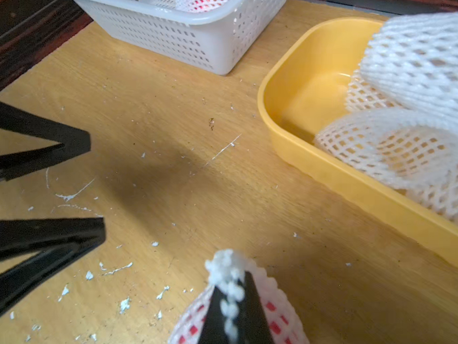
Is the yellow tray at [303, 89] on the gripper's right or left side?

That's right.

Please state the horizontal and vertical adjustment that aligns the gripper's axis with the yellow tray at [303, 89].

You'd move 91 millimetres right and 33 millimetres up.

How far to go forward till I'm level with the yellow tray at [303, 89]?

225 millimetres or so.

